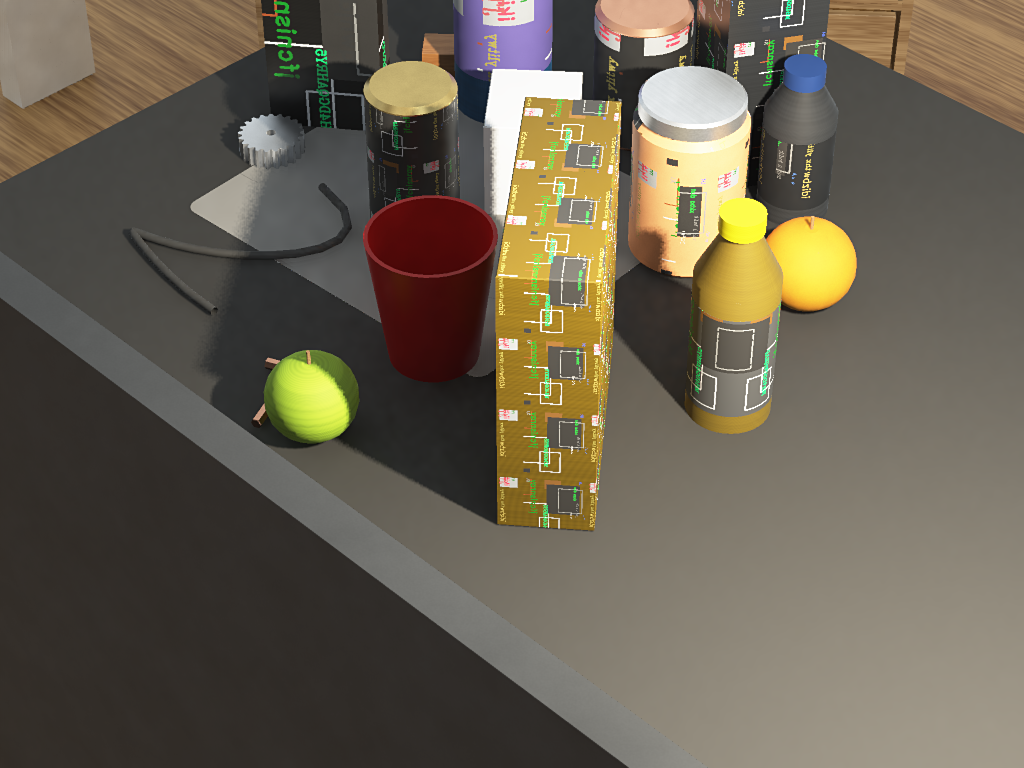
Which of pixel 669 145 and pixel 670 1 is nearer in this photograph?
pixel 669 145

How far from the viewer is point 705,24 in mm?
1665

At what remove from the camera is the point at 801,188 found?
1648 millimetres

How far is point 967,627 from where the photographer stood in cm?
137.3

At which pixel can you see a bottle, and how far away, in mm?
[734,323], 1441 mm

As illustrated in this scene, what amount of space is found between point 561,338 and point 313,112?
0.498 m

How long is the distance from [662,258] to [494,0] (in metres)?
0.244

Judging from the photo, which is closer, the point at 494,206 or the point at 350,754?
the point at 350,754

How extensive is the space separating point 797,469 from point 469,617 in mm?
637

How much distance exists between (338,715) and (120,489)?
0.148 m

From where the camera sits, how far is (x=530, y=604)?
138.8 cm

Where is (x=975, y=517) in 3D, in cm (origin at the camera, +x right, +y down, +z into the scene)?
(29.4, 8.5, 144.4)

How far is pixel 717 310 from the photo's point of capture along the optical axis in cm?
143.8

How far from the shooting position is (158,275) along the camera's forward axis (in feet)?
5.348

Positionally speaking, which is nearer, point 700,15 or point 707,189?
point 707,189

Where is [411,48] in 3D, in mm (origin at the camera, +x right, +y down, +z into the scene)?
(-82, -273, 1851)

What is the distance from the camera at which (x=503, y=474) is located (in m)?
1.409

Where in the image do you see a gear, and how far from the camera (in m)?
[271, 141], 1.725 m

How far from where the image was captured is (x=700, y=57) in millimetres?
1691
